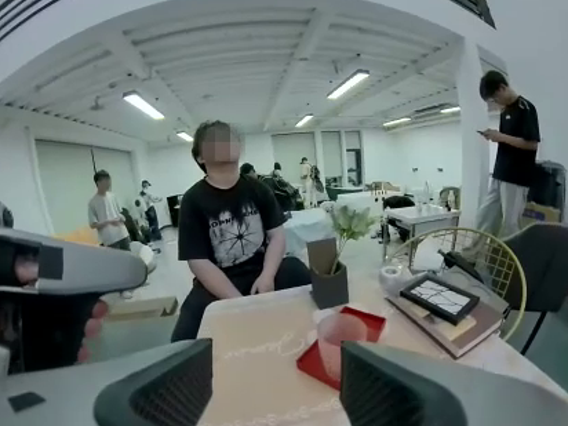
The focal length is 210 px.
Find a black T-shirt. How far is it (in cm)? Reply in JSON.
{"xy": [211, 236], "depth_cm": 81.6}
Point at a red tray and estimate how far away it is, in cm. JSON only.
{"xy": [309, 361], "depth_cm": 34.0}
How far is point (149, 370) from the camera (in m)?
0.066
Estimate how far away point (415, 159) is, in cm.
447.2
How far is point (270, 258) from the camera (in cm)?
89.6
